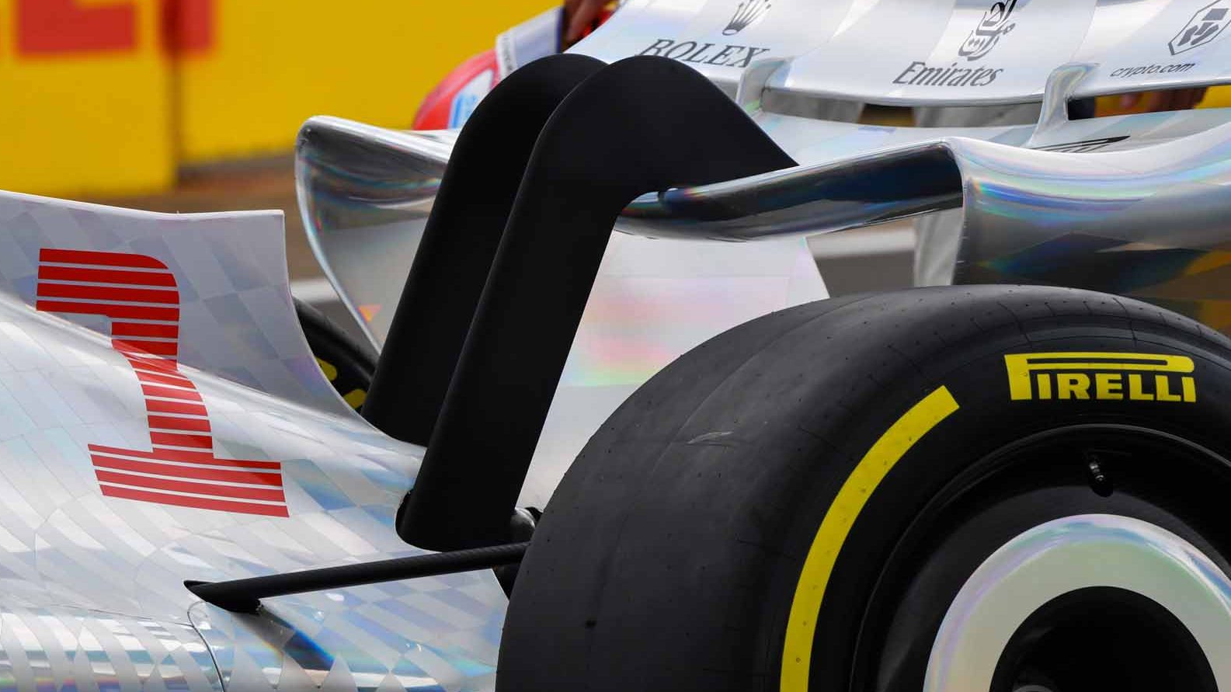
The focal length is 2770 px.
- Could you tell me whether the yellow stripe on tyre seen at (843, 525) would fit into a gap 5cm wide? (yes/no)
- yes
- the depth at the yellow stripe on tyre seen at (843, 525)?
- 250cm
